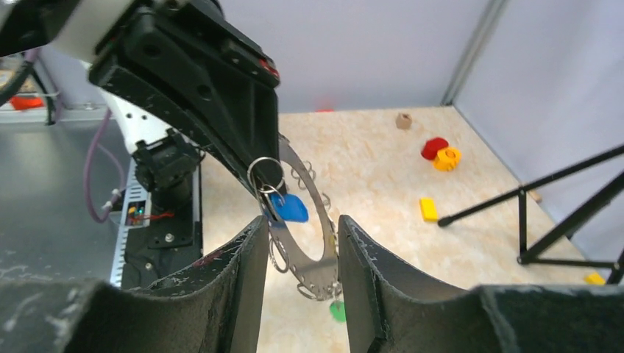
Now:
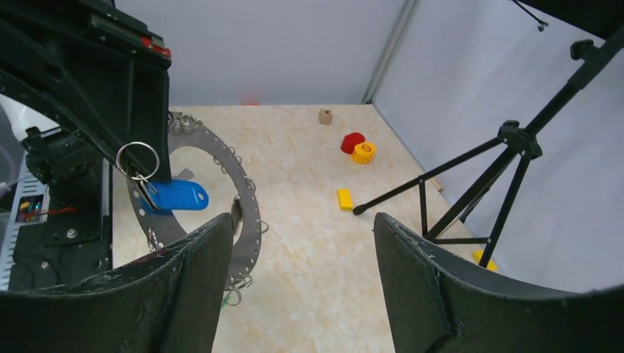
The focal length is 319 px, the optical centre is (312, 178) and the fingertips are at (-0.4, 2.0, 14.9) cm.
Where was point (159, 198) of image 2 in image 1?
[283, 211]
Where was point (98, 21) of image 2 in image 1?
[233, 45]
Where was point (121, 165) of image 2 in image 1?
[250, 179]
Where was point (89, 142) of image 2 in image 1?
[216, 156]
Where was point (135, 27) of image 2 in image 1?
[255, 50]
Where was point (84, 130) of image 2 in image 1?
[216, 145]
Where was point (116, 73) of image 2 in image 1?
[238, 91]
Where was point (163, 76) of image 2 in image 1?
[272, 94]
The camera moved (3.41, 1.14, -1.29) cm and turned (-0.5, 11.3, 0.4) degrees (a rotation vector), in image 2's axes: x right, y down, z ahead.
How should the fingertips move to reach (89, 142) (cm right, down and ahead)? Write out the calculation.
Match in image 1: (216, 156)
Lens distortion: too large to triangulate
Depth ~ 18.8 cm
Right of the camera ~ -13.3 cm
Down from the camera ~ -2.2 cm
From the fingertips = (right, down, depth) - fingertips = (-13.3, -2.2, 18.8) - (-0.4, 2.0, 14.9) = (-12.9, -4.2, 3.9) cm
If I closed now, would that point be between the fingertips? no
